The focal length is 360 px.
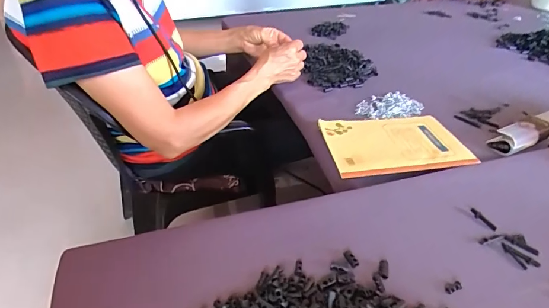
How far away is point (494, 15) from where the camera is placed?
1303 mm

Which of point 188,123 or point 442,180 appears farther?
point 188,123

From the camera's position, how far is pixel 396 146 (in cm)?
56.6

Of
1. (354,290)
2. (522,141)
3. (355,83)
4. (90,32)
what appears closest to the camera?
(354,290)

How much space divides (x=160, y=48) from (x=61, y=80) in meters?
0.170

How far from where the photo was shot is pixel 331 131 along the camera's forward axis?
60.3 cm

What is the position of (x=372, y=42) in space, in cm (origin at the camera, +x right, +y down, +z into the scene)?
(29.7, -34.0, 110.4)

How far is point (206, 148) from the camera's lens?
70.2cm

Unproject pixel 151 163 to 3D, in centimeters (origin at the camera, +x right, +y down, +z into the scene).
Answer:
(-25.5, 1.9, 75.1)

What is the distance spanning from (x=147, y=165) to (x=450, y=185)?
564 millimetres

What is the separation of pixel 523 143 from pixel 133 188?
755 mm

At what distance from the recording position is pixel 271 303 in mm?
325

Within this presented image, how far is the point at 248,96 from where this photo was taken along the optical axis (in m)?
0.650

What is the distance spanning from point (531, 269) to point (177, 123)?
49.8 cm

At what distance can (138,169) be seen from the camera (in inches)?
30.15

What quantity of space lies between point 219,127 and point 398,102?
0.352m

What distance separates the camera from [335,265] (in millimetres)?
380

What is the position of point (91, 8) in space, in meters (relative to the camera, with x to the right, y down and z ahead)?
(-0.261, -0.207, 0.515)

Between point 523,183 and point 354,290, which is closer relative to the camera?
point 354,290

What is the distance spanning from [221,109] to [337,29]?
23.63 inches

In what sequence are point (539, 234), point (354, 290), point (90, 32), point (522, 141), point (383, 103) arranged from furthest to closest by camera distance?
point (383, 103) → point (522, 141) → point (90, 32) → point (539, 234) → point (354, 290)

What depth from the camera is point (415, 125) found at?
0.629m
